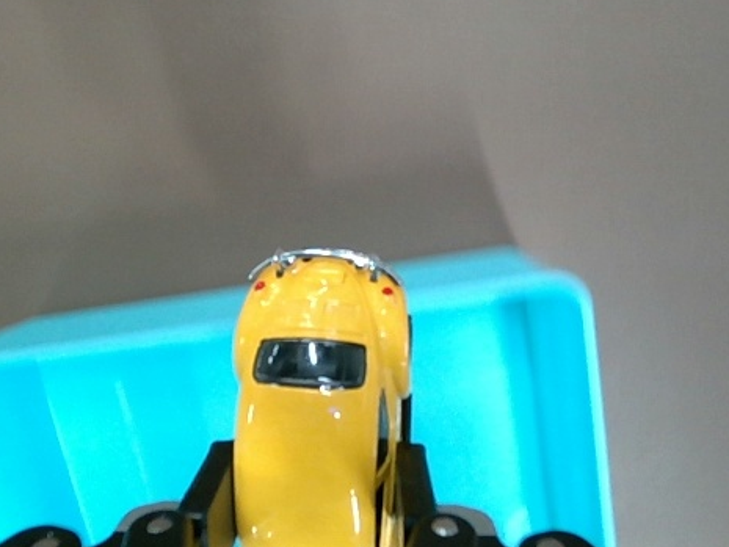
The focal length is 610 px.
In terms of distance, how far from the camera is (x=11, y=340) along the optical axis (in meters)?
0.313

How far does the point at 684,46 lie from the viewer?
0.986 feet

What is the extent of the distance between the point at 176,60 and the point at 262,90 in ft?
0.162

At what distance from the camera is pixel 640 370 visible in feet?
1.128

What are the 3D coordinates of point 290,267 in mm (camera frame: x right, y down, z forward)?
(-19, -2, 154)

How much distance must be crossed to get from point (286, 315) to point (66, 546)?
0.063 m

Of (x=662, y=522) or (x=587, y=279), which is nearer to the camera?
(x=587, y=279)

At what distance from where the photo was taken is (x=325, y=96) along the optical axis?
320mm

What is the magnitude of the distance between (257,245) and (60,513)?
0.210 meters

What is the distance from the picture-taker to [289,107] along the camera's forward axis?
1.060ft

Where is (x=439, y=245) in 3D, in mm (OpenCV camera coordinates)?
(41, -16, 335)

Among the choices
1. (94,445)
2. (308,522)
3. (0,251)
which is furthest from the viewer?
(94,445)

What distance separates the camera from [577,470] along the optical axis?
283 millimetres

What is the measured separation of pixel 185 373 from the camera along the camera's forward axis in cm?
36.5

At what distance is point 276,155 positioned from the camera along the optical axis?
1.083 ft

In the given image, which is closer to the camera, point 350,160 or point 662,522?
point 350,160

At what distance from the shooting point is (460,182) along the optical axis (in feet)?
1.069

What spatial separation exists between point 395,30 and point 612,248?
16.4 cm

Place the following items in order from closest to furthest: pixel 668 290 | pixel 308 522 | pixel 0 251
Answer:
pixel 308 522
pixel 668 290
pixel 0 251

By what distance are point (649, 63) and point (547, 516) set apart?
0.864 feet

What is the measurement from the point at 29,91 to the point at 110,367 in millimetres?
166

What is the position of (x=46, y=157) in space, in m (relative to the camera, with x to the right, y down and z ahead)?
(-0.181, -0.066, 0.340)

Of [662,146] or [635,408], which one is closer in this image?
[662,146]
